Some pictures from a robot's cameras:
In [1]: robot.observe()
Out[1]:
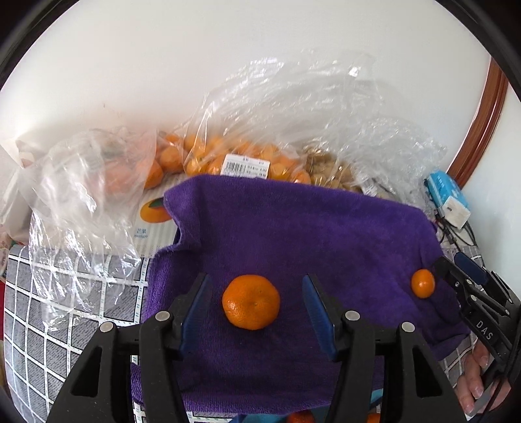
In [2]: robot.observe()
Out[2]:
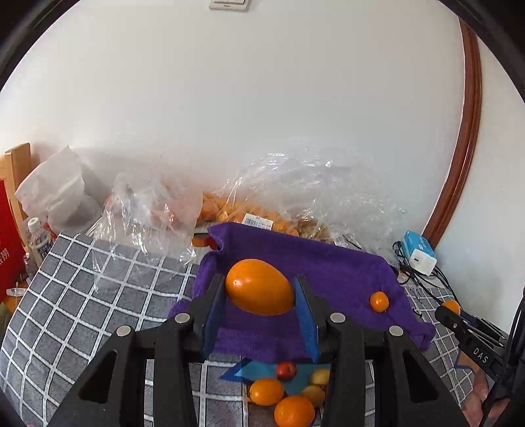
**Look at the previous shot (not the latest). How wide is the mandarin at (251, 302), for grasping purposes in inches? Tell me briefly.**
Looks like 1.6 inches.

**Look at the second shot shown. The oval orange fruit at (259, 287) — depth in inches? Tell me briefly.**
About 4.0 inches.

